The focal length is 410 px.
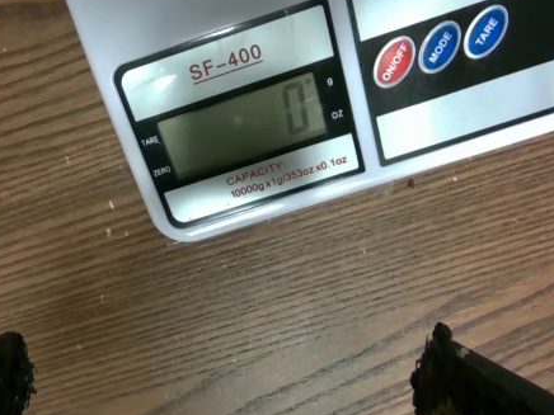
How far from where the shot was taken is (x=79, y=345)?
16.0 cm

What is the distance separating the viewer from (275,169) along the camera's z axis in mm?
138

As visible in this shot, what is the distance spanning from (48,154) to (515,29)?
0.161 meters

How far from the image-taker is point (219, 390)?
0.170 metres

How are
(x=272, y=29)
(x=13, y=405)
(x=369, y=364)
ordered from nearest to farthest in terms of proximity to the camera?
(x=13, y=405) < (x=272, y=29) < (x=369, y=364)

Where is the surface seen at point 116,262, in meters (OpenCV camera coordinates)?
(-0.063, 0.021, 0.155)

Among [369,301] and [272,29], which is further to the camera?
[369,301]

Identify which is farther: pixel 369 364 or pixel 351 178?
pixel 369 364

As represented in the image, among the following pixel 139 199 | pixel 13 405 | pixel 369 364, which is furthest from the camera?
pixel 369 364

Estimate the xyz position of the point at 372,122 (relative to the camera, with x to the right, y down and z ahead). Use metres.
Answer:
(0.031, -0.028, 0.138)

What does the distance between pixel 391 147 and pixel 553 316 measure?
0.104 metres

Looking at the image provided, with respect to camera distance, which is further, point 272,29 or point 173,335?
point 173,335

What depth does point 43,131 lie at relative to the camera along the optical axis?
14.2 centimetres

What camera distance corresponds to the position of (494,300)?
0.174m

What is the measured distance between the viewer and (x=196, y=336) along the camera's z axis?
0.164 m

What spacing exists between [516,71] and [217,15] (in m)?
0.095

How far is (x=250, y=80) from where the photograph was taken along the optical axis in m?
0.128

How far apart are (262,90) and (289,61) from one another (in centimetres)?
1.2

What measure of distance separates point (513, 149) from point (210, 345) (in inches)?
5.44

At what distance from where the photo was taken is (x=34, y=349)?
0.158 meters

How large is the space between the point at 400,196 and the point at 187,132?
8.3cm

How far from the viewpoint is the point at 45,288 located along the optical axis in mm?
154

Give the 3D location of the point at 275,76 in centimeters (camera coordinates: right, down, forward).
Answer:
(-0.1, -4.0, 12.9)
